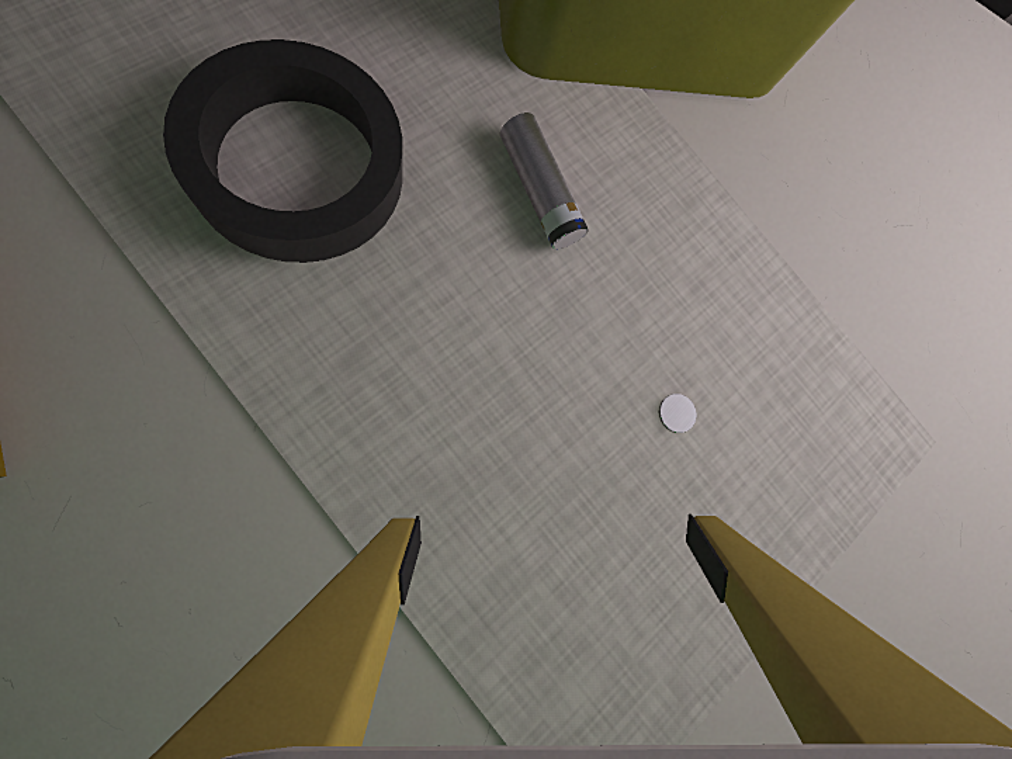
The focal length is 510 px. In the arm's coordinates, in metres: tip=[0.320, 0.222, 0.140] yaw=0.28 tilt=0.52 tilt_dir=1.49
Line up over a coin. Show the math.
Coin: pixel (678, 413)
Where the gripper would land: (476, 504)
Error right in the image ~ 0.108 m
Error up in the image ~ 0.046 m
Image right, in the arm's axes = (cos(yaw), sin(yaw)) = (cos(0.28), sin(0.28)) = (0.961, 0.276)
Image up, in the arm's axes = (-sin(yaw), cos(yaw)) = (-0.276, 0.961)
Move = error right * image right + error up * image up = 0.108 * (0.961, 0.276) + 0.046 * (-0.276, 0.961) = (0.091, 0.074) m
Goal = tip + move = (0.320, 0.222) + (0.091, 0.074) = (0.411, 0.296) m
Length of the move = sqrt(0.091**2 + 0.074**2) = 0.117 m
Already lined up (within 0.02 m)? 0.117 >= 0.02, so no
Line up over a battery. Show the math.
Battery: pixel (543, 180)
Where the gripper would land: (476, 504)
Error right in the image ~ 0.031 m
Error up in the image ~ 0.164 m
Image right, in the arm's axes = (cos(yaw), sin(yaw)) = (cos(0.28), sin(0.28)) = (0.961, 0.276)
Image up, in the arm's axes = (-sin(yaw), cos(yaw)) = (-0.276, 0.961)
Move = error right * image right + error up * image up = 0.031 * (0.961, 0.276) + 0.164 * (-0.276, 0.961) = (-0.015, 0.166) m
Goal = tip + move = (0.320, 0.222) + (-0.015, 0.166) = (0.305, 0.388) m
Length of the move = sqrt((-0.015)**2 + 0.166**2) = 0.167 m
Already lined up (within 0.02 m)? 0.167 >= 0.02, so no
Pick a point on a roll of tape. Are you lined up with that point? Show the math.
Roll of tape: pixel (263, 85)
Where the gripper would land: (476, 504)
Error right in the image ~ -0.109 m
Error up in the image ~ 0.204 m
Image right, in the arm's axes = (cos(yaw), sin(yaw)) = (cos(0.28), sin(0.28)) = (0.961, 0.276)
Image up, in the arm's axes = (-sin(yaw), cos(yaw)) = (-0.276, 0.961)
Move = error right * image right + error up * image up = -0.109 * (0.961, 0.276) + 0.204 * (-0.276, 0.961) = (-0.161, 0.166) m
Goal = tip + move = (0.320, 0.222) + (-0.161, 0.166) = (0.159, 0.388) m
Length of the move = sqrt((-0.161)**2 + 0.166**2) = 0.231 m
Lined up (within 0.02 m)? 0.231 >= 0.02, so no
